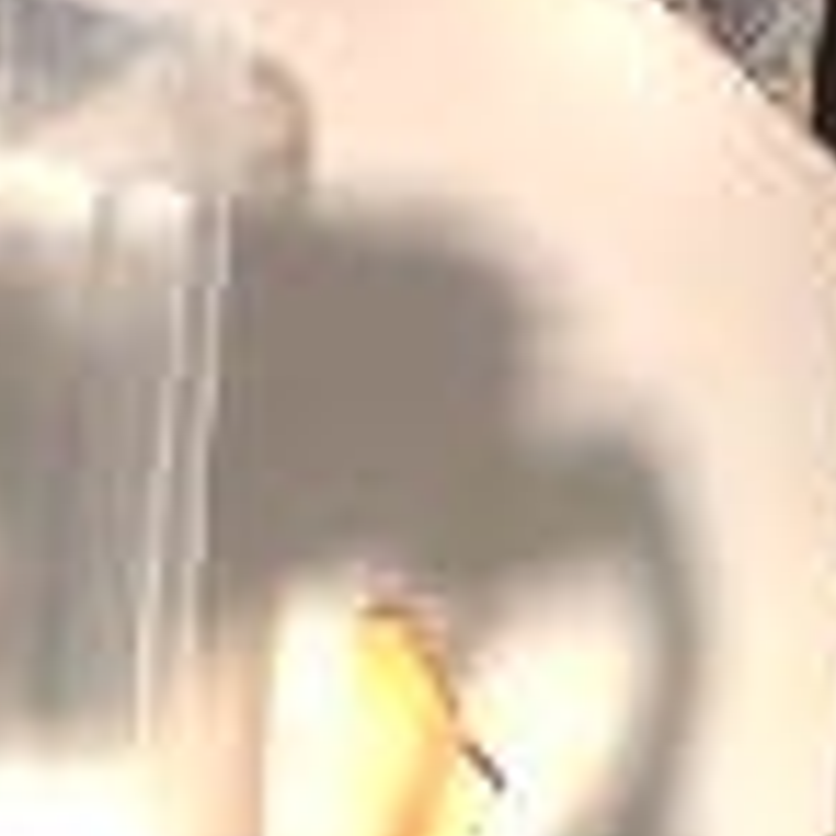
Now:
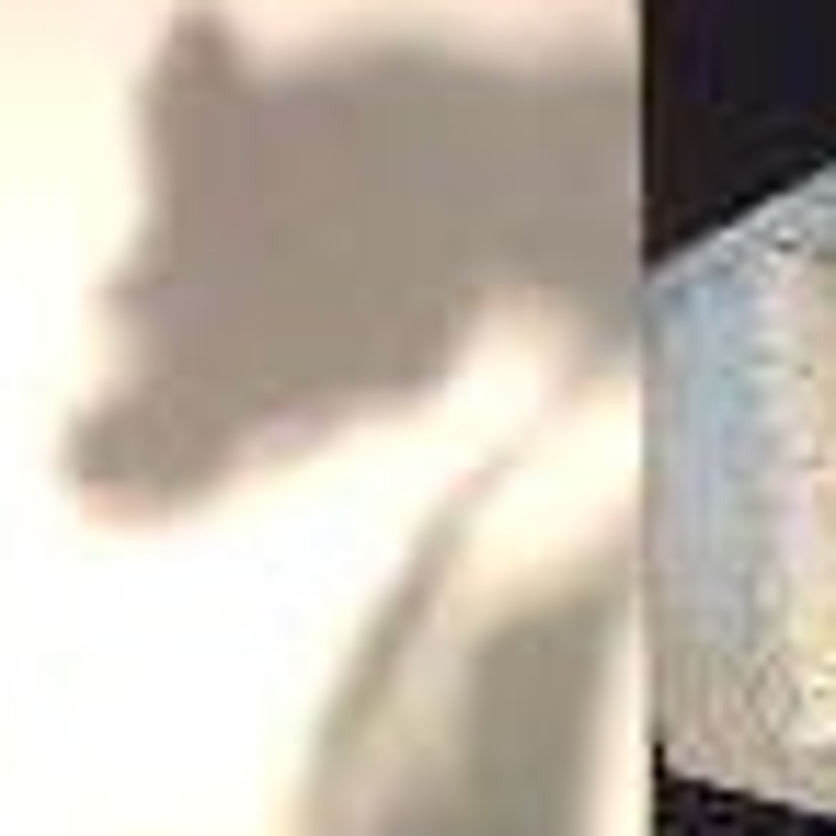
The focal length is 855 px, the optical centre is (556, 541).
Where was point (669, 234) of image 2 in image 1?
hidden
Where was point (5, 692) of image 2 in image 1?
out of view
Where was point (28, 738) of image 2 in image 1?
out of view
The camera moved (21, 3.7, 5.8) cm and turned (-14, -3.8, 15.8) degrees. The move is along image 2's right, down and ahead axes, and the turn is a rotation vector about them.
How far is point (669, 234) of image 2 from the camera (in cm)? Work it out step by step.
Same point in image 1: hidden, so can't triangulate
Estimated depth ~ 160.3 cm
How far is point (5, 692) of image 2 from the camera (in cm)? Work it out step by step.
Same point in image 1: out of view, so can't triangulate
Estimated depth ~ 36.0 cm
